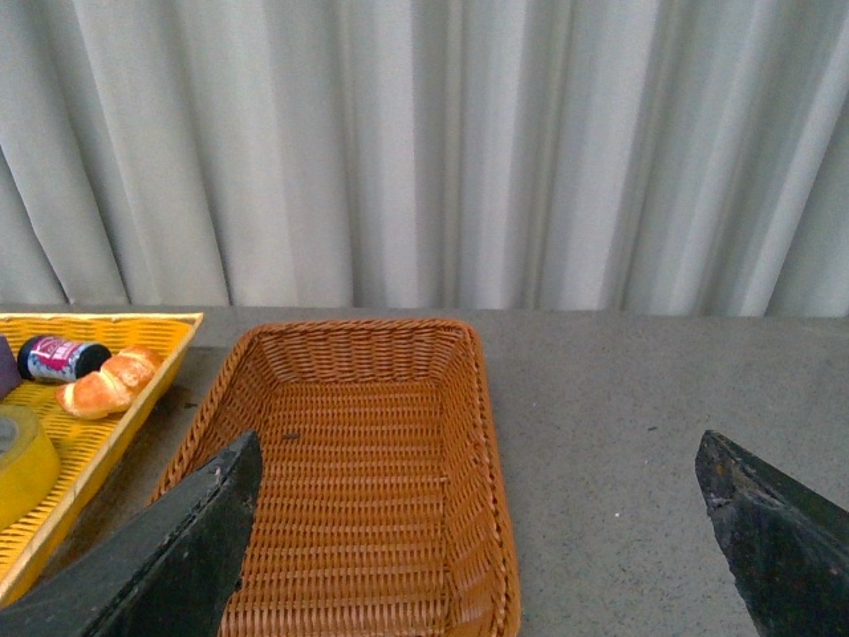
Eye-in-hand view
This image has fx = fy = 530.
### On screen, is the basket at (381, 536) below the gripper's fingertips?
yes

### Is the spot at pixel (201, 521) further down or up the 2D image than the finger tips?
down

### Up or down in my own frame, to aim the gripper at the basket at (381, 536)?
down

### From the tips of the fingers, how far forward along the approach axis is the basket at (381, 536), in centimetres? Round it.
19 cm

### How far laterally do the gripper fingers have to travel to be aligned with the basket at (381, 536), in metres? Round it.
0.04 m to the left

